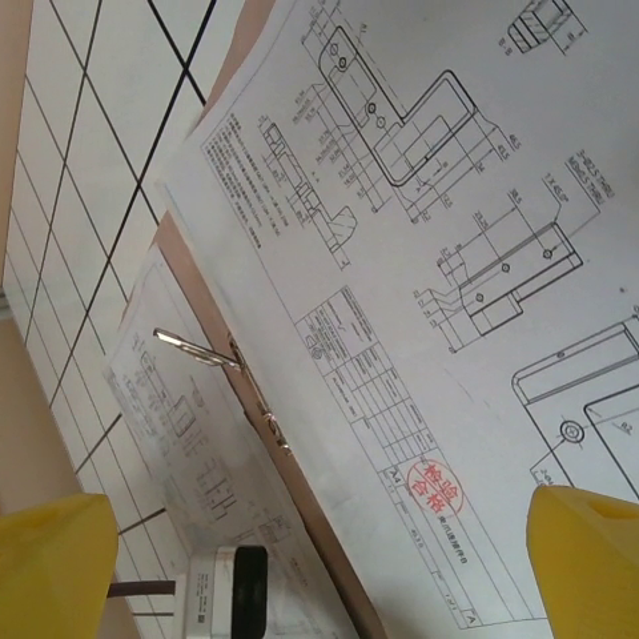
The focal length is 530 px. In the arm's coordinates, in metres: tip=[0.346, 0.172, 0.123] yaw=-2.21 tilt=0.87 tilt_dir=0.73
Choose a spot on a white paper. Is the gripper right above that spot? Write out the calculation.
White paper: pixel (454, 209)
Spot straight below the gripper: (585, 362)
Error right in the image: about -0.048 m
Error up in the image: about 0.043 m
Image right, in the arm's axes = (cos(yaw), sin(yaw)) = (cos(-2.21), sin(-2.21)) = (-0.597, -0.803)
Image up, in the arm's axes = (-sin(yaw), cos(yaw)) = (0.803, -0.597)
Move = error right * image right + error up * image up = -0.048 * (-0.597, -0.803) + 0.043 * (0.803, -0.597) = (0.063, 0.013) m
Target = tip + move = (0.346, 0.172) + (0.063, 0.013) = (0.409, 0.185) m
Distance to move = sqrt(0.063^2 + 0.013^2) = 0.064 m
Lined up (within 0.02 m)? 0.064 >= 0.02, so no
